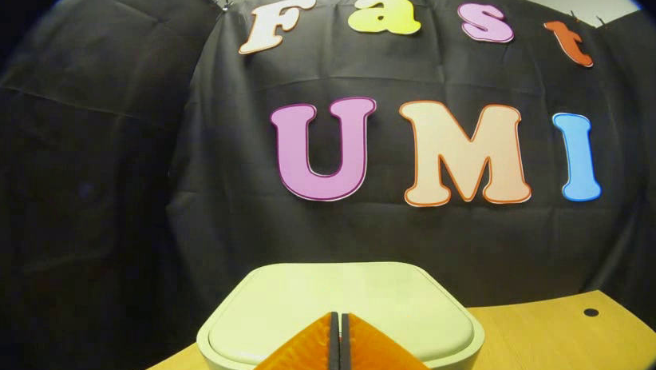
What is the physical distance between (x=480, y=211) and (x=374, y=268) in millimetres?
425

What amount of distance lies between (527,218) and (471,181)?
0.198m

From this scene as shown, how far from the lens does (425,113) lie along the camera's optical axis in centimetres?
57.7

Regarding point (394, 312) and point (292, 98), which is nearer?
point (394, 312)

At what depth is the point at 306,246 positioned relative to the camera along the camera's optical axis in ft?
2.273

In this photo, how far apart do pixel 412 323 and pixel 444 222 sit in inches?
18.89

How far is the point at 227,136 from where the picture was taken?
0.728m

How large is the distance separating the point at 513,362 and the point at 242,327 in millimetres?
500

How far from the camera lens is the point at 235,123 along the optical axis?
2.356ft

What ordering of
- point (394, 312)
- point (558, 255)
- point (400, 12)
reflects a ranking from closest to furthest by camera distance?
point (394, 312), point (558, 255), point (400, 12)

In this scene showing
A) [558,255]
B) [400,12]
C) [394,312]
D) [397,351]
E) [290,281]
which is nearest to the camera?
[397,351]

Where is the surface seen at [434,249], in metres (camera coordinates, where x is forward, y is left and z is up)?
(0.576, -0.265, -0.181)

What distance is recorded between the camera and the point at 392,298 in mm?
183

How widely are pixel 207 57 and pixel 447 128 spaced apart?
0.840 metres

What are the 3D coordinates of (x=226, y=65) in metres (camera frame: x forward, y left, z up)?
(0.734, 0.349, 0.463)

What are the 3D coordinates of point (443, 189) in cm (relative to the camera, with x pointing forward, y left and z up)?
(56.2, -27.3, -1.0)

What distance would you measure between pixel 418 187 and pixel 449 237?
0.163 metres

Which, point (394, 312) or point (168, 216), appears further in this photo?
point (168, 216)

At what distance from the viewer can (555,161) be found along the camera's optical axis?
0.476 meters

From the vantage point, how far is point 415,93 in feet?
1.935

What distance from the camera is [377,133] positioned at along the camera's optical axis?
0.606 metres

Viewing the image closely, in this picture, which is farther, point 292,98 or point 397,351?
point 292,98

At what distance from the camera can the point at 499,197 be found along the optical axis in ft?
1.709
